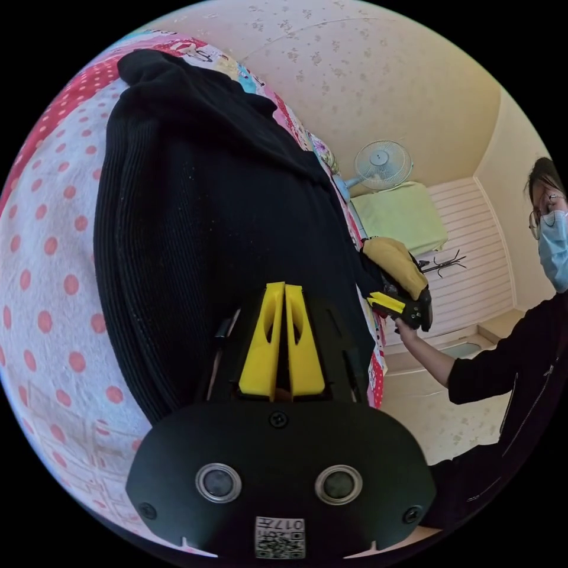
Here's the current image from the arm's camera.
How much larger is the depth of the green-covered stand @ (402, 216) than that of the surface at (381, 168)?

2.8 ft

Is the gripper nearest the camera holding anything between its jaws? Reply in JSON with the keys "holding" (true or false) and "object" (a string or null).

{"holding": false, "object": null}

hey which is further back, the surface at (232, 378) or the surface at (373, 213)

the surface at (373, 213)

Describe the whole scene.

A fisheye view shows a room with patterned wallpaper, where a dark garment lies on bedding that includes a pale cloth with pink dots. A person wearing a face mask and dark clothes stands at the right, holding a gripper. In the background there is a fan and something covered in pale green cloth.

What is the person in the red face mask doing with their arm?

The person's face mask is light blue, not red, and they are reaching out with a yellow-jawed gripper in their hand.

